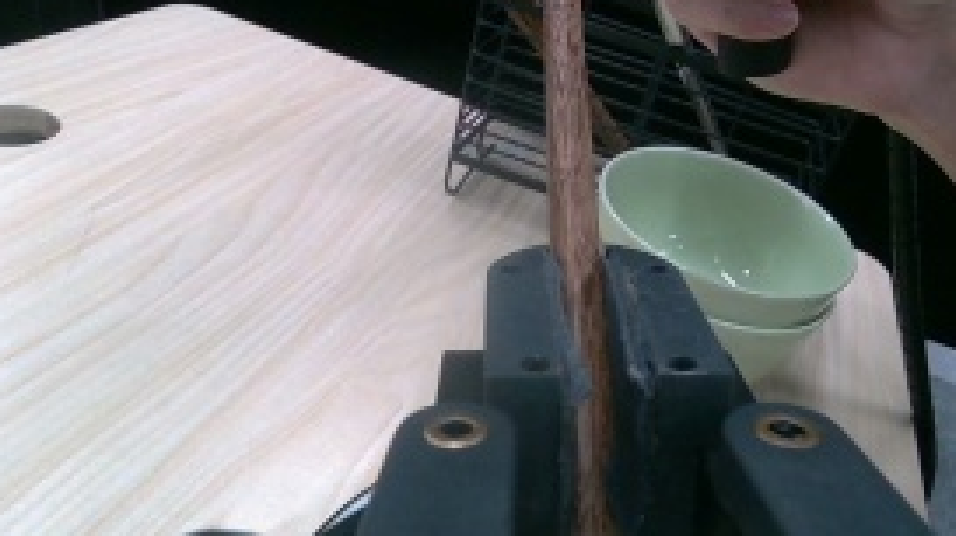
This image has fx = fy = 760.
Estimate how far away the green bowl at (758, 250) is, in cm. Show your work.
Real size ≈ 12.2 cm
Opposite edges: (619, 155), (828, 307)
Size in the image = √((828 − 619)² + (307 − 155)²) = 258 px
Distance from the camera = focal length × real size / size in the image = 760 × 12.2 / 258 = 35.9 cm
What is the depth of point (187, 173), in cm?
42.6
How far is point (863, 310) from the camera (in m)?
0.481
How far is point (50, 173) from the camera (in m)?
0.396
